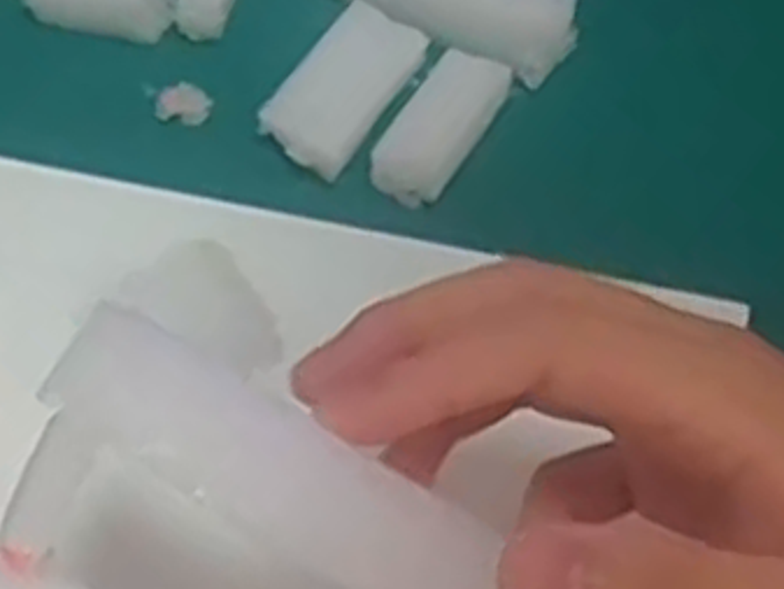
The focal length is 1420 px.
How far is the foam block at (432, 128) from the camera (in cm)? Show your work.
Endpoints: (489, 59), (389, 196)
True span ≈ 5.3 cm
Span in pixels = √((489 − 389)² + (196 − 59)²) = 170 px
Distance = focal length × true span / span in pixels = 1420 × 5.3 / 170 = 44.3 cm
